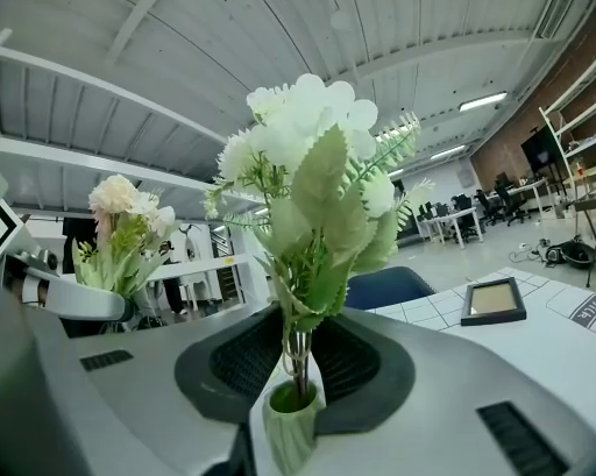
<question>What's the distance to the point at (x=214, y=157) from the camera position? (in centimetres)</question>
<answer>128.0cm from the camera.</answer>
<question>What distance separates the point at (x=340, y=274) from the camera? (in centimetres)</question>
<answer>That's 8.0cm.</answer>
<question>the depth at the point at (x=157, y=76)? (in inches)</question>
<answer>Estimated at 41.2in.</answer>
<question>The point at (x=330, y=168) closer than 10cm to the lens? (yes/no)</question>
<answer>yes</answer>
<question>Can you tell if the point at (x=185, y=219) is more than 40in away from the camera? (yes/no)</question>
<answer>yes</answer>
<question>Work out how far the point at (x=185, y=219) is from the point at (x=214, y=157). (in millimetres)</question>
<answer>Best guess: 581mm.</answer>
